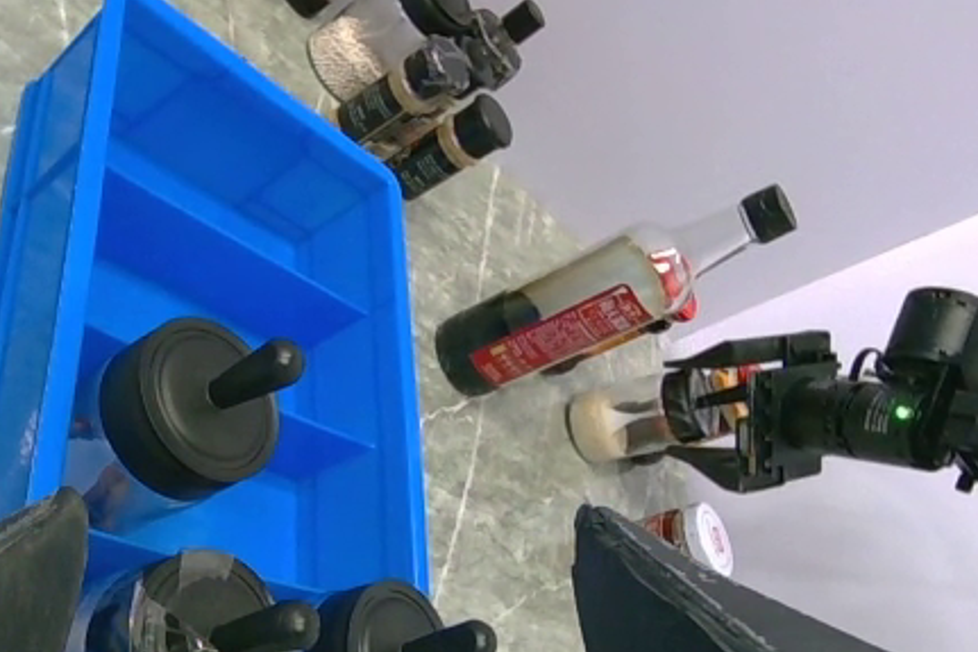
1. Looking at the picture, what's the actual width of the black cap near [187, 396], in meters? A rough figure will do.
0.06 m.
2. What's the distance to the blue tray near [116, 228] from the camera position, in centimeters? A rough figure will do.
43 cm.
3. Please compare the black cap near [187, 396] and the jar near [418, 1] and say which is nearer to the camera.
The black cap.
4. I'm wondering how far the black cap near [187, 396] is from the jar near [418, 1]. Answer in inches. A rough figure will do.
17 in.
